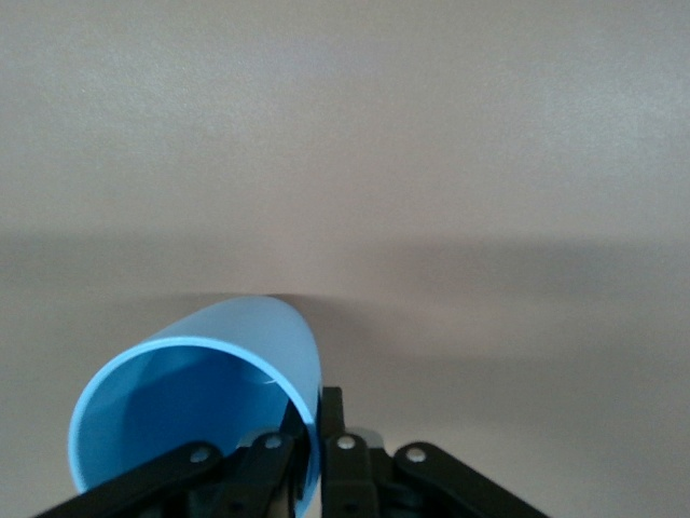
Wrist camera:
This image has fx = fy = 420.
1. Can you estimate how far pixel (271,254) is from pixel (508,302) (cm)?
~12.9 centimeters
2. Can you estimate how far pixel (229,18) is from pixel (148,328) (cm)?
~16.6 centimeters
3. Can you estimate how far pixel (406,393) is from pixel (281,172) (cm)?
~13.9 centimeters
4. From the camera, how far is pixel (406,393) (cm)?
~23.5 centimeters
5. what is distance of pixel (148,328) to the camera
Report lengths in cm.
~23.2 centimeters
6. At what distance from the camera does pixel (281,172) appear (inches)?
~8.3 inches
